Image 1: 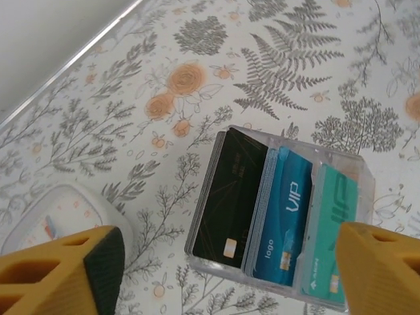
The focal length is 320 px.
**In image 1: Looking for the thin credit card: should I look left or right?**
Right.

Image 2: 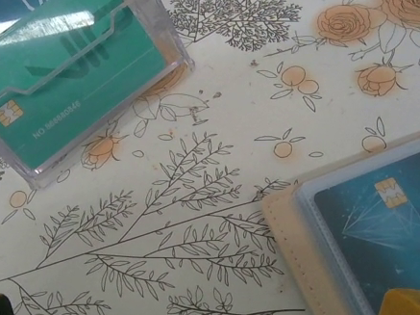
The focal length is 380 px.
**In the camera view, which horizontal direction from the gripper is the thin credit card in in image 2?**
Right.

